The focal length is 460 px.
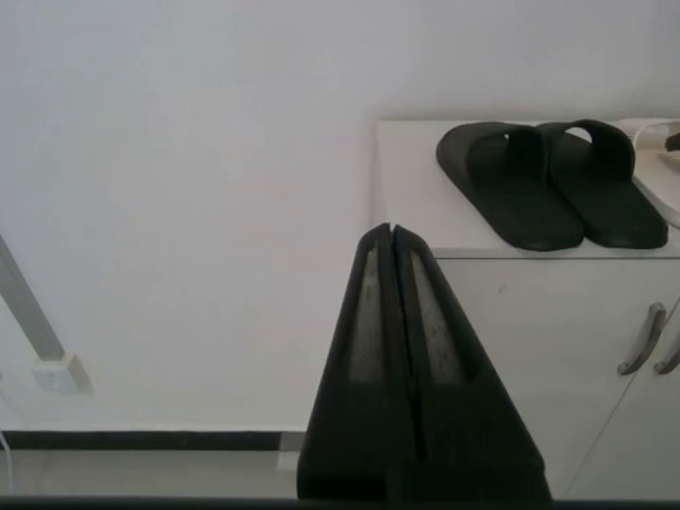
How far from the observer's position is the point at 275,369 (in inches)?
27.08

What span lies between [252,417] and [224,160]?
17.93 inches

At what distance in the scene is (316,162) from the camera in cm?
49.8

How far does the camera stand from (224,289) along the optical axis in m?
0.598

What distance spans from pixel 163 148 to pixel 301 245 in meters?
0.186

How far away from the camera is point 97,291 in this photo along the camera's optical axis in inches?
23.55

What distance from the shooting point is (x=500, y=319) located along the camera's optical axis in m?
0.316

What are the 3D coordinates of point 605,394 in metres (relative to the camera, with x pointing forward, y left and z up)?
(0.374, -0.224, -0.118)

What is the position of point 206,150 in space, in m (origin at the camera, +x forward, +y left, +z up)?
(0.490, 0.141, 0.110)

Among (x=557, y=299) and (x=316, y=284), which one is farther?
(x=316, y=284)

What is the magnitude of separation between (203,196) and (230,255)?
0.276 ft

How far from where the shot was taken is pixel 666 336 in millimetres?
332

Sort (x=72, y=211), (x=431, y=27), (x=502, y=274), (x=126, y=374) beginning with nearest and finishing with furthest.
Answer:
(x=502, y=274)
(x=431, y=27)
(x=72, y=211)
(x=126, y=374)

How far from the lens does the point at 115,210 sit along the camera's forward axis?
530mm

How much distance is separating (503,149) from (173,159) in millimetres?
336

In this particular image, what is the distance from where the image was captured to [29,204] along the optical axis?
0.527m

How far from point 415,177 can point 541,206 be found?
9.7 centimetres

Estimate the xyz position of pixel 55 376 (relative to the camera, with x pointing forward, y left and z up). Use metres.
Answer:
(0.668, 0.412, -0.176)

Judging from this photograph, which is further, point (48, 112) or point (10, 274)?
point (10, 274)

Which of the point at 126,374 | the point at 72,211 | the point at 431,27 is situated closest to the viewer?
the point at 431,27

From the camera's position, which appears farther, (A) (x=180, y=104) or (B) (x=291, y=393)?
(B) (x=291, y=393)

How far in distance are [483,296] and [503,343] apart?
0.053 m

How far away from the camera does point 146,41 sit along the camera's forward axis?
43.0cm
